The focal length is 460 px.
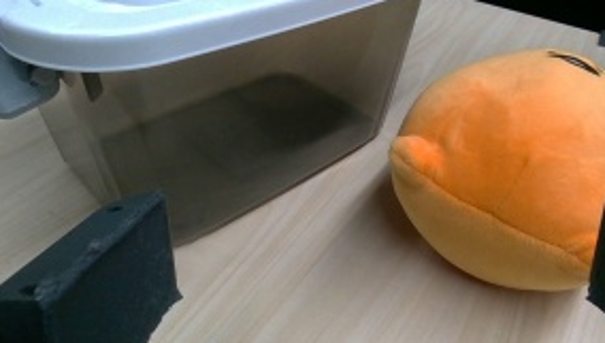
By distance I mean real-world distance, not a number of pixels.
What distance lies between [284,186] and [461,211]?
11.9 cm

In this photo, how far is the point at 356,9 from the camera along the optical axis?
9.38 inches

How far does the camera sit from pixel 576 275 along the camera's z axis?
0.601 feet

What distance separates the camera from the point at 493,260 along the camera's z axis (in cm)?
20.2

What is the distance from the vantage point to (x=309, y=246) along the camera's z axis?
10.16 inches

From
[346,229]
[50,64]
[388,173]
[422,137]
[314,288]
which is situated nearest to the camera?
[50,64]

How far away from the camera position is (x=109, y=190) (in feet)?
0.78

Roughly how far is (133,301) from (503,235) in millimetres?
160

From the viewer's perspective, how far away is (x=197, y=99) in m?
0.20

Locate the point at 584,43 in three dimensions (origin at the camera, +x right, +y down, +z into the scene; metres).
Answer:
(0.315, -0.143, 0.490)

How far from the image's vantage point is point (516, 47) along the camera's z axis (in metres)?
0.47

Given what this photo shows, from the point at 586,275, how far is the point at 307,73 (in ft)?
0.52

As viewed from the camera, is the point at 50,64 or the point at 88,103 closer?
the point at 50,64

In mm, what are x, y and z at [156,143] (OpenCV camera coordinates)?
(-63, -12, 207)

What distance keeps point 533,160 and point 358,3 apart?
10.8cm

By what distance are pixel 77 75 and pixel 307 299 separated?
0.14 metres

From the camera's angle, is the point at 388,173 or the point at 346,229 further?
the point at 388,173

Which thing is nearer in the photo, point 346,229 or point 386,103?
point 346,229

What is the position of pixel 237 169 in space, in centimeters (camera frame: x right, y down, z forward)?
(-3.4, -0.1, 24.8)

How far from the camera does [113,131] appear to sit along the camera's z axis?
0.20 m

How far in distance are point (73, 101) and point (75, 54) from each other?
0.163ft

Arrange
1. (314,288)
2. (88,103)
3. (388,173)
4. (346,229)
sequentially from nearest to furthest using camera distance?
(88,103), (314,288), (346,229), (388,173)

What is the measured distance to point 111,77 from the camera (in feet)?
0.58
